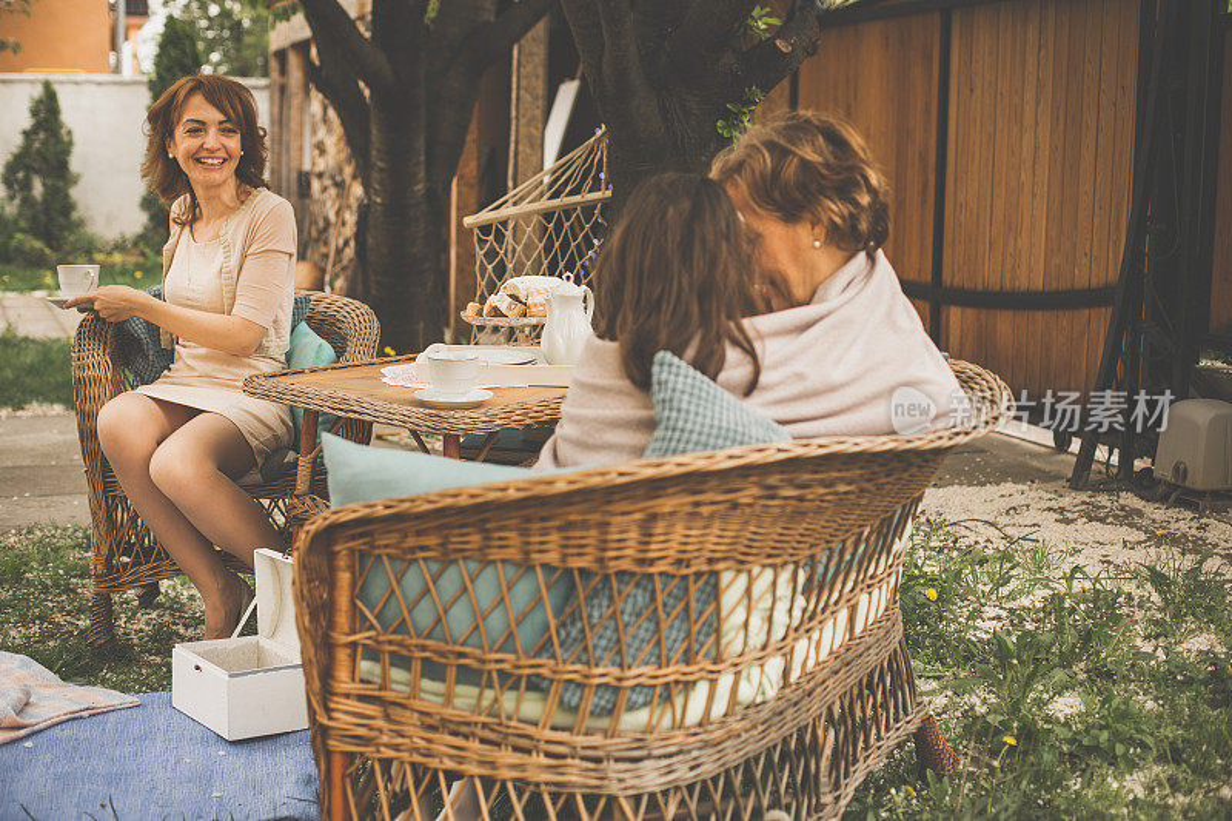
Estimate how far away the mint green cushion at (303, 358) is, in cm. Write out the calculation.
Opposite edges: (312, 329), (319, 429)
Physical span ≈ 25.4 cm
Span in the image = √((319 - 312)² + (429 - 329)²) = 100 px
Focal length ≈ 1250 px
Distance = focal length · physical span / span in the image = 1250 · 25.4 / 100 = 317.5 cm
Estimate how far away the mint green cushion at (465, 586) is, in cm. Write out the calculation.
Opposite edges: (358, 589), (574, 589)
Physical span ≈ 26.2 cm
Span in the image = 574 - 358 = 216 px
Distance = focal length · physical span / span in the image = 1250 · 26.2 / 216 = 151.6 cm
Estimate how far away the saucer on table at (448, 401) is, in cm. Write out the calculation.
Opposite edges: (413, 397), (493, 396)
Physical span ≈ 15.1 cm
Span in the image = √((493 - 413)² + (397 - 396)²) = 80 px
Distance = focal length · physical span / span in the image = 1250 · 15.1 / 80 = 235.9 cm
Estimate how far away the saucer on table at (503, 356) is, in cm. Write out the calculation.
Opposite edges: (476, 354), (539, 354)
Physical span ≈ 14.4 cm
Span in the image = 539 - 476 = 63 px
Distance = focal length · physical span / span in the image = 1250 · 14.4 / 63 = 285.7 cm
